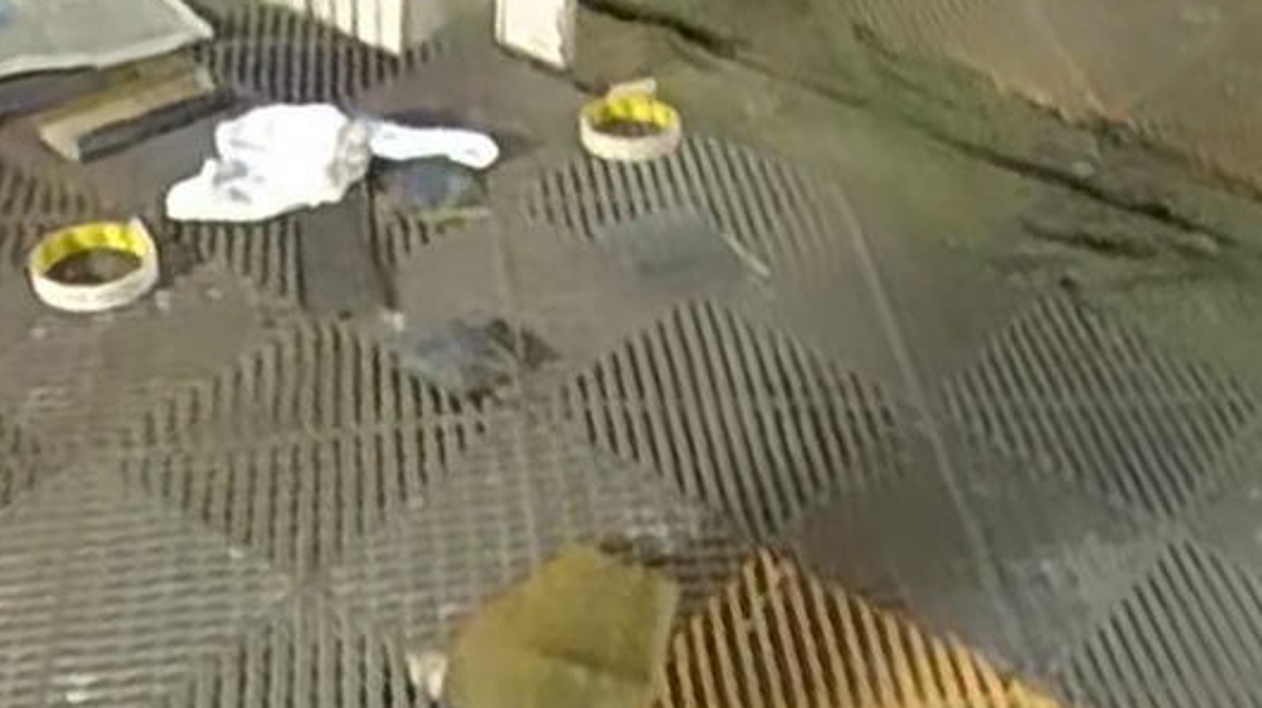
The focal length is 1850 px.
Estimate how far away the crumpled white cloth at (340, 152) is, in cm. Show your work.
Endpoints: (165, 216), (497, 141)
Actual size: about 27.3 cm
Size in the image = sqrt((497 - 165)^2 + (216 - 141)^2) = 340 px
Depth = focal length * actual size / size in the image = 1850 * 27.3 / 340 = 148.5 cm
